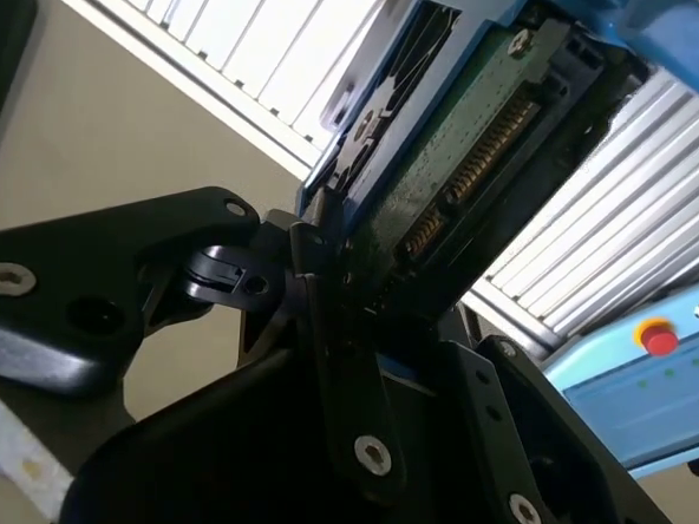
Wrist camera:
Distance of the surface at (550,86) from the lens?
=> 88 mm
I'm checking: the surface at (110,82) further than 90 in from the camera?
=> no
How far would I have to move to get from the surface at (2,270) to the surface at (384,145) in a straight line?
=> 96 mm
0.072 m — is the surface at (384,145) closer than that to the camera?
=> no
